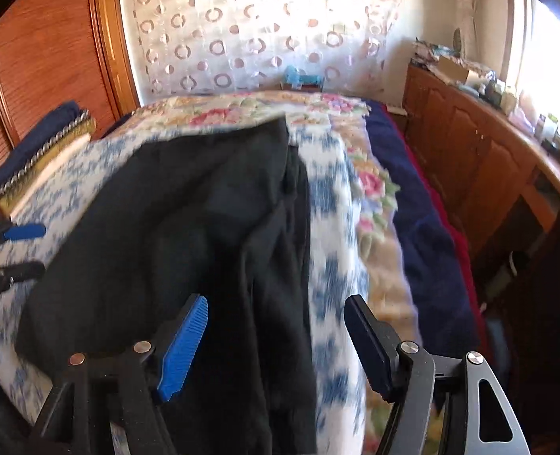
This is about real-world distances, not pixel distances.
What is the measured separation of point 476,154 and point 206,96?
4.650 feet

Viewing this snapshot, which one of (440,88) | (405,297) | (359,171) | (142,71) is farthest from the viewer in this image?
(142,71)

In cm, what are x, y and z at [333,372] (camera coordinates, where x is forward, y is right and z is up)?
(11.4, 2.9, -7.7)

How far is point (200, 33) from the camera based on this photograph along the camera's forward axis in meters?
1.389

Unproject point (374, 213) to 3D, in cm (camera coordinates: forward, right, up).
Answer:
(54.8, 21.9, 3.3)

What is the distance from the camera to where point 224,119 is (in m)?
0.956

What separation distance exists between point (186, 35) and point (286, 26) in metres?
0.767

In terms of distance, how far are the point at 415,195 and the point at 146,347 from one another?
2.203 feet

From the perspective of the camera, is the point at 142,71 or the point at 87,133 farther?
the point at 142,71

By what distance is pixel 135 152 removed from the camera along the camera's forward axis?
0.266 meters

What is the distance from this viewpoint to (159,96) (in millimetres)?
1783

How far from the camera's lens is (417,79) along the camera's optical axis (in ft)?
4.296

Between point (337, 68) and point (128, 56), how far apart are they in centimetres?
177.2

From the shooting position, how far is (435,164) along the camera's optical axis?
4.017 ft

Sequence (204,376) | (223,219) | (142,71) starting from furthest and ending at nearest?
(142,71) > (223,219) > (204,376)

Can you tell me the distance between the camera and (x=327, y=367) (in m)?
0.116

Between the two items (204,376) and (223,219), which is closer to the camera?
(204,376)

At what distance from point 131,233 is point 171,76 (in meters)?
2.116

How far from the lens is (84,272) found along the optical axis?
13.6 cm

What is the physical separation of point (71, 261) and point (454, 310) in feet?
1.782

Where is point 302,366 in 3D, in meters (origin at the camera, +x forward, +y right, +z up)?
(0.109, 0.011, -0.069)

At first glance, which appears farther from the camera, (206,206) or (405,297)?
(405,297)

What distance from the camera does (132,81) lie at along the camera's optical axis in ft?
5.444
